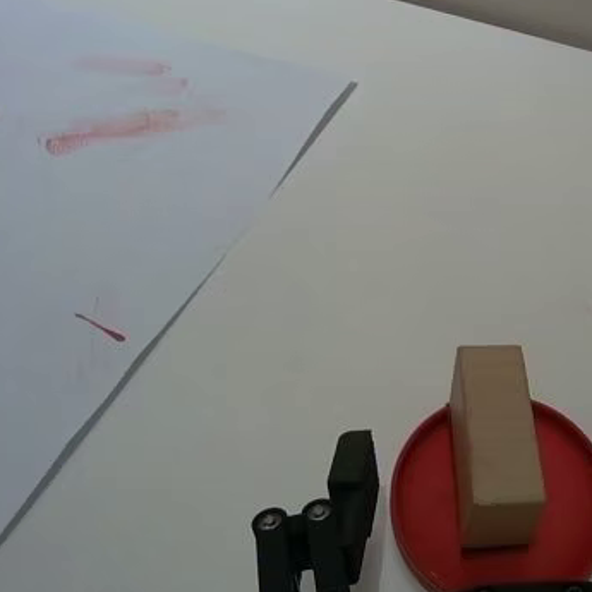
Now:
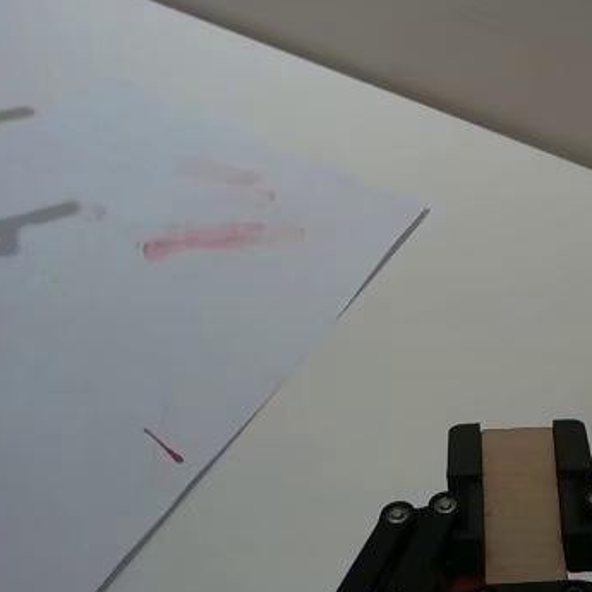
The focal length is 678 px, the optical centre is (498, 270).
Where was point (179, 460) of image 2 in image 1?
[121, 339]
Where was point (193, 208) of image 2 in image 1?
[98, 101]
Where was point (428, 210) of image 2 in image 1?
[355, 83]
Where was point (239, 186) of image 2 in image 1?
[147, 76]
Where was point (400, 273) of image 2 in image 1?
[336, 145]
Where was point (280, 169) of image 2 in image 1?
[191, 56]
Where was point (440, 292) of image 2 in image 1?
[381, 158]
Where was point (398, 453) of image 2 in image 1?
[358, 310]
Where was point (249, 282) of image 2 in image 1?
[172, 166]
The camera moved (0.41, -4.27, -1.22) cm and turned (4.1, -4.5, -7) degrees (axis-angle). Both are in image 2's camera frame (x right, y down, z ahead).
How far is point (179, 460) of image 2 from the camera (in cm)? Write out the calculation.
Same point in image 1: (121, 339)
Lens distortion: small
With the camera's turn undone = (121, 339) rotated by (-4.1, 4.5, 7) degrees = (177, 343)
Disparity in y = 343 - 460 = -117 px
Pixels from centre = 343 - 270 = 73 px
Depth = (focal length × move down - pixels from centre × move ahead) / disparity = (678 × (-4.27) - 73 × (-1.22)) / (-117) = (-2895.06 - (-89.06)) / (-117) = -2806 / (-117) = 24.0 cm
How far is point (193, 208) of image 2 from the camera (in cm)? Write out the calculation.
Same point in image 1: (98, 101)
Lens distortion: small
With the camera's turn undone = (98, 101) rotated by (-4.1, 4.5, 7) degrees = (192, 116)
Disparity in y = 116 - 208 = -92 px
Pixels from centre = 116 - 270 = -154 px
Depth = (focal length × move down - pixels from centre × move ahead) / disparity = (678 × (-4.27) - (-154) × (-1.22)) / (-92) = (-2895.06 - 187.88) / (-92) = -3082.94 / (-92) = 33.5 cm
